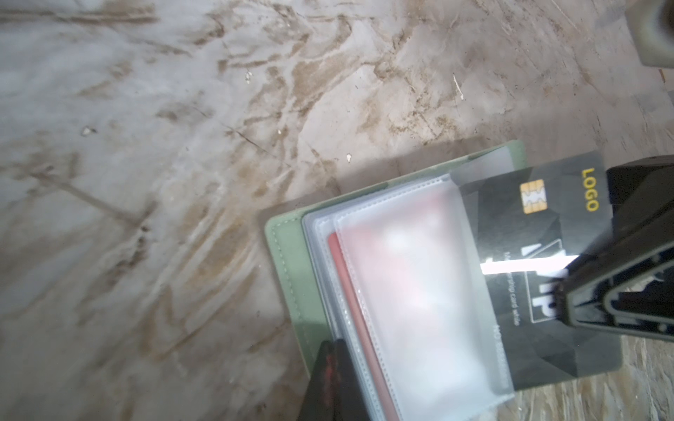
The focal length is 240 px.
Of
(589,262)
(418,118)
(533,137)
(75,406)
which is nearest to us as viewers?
(75,406)

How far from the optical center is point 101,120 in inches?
3.40

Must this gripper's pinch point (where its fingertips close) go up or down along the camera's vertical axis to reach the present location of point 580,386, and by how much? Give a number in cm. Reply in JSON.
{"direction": "down", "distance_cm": 5.2}

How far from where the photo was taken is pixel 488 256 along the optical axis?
3.89 inches

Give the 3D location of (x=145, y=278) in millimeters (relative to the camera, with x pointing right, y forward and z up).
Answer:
(-65, 83, -18)

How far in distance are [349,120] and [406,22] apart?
0.301ft

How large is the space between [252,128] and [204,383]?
0.313 ft

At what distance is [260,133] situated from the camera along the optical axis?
10.8 cm

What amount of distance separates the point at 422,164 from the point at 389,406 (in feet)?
0.378

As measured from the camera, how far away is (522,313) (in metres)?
0.096

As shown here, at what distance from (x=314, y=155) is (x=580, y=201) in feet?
0.365

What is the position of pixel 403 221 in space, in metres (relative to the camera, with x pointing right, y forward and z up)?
(0.030, 0.099, 0.000)

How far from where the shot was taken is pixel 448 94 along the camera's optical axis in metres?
0.164

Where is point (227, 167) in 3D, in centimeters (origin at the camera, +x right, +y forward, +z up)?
(-4.4, 10.0, 2.1)

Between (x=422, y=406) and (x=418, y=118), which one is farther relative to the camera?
(x=418, y=118)

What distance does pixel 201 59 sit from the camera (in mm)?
104

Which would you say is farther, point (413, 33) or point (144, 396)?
point (413, 33)

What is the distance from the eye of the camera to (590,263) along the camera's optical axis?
3.62 inches

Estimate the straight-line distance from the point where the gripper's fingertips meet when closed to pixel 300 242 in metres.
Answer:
0.045

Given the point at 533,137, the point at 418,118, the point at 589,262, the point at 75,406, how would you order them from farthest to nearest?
the point at 533,137 → the point at 418,118 → the point at 589,262 → the point at 75,406

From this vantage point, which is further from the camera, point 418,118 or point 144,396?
point 418,118

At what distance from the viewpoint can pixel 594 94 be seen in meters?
0.257

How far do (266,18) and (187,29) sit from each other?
39 mm

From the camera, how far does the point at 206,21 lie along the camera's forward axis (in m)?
0.108

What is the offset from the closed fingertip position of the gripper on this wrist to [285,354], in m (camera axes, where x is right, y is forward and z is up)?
(-0.018, 0.000, 0.002)

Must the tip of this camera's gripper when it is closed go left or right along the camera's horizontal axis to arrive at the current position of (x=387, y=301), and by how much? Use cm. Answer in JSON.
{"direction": "right", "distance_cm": 2.3}
